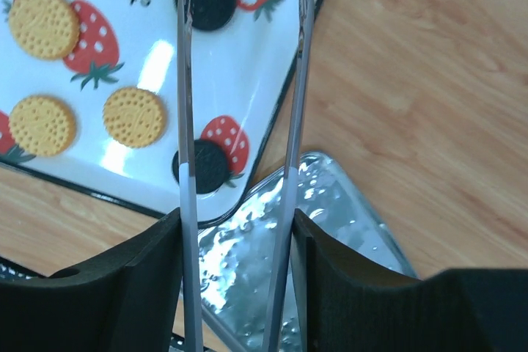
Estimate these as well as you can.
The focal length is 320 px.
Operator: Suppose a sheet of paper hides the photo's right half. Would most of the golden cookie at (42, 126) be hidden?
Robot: No
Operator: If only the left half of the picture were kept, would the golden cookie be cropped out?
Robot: No
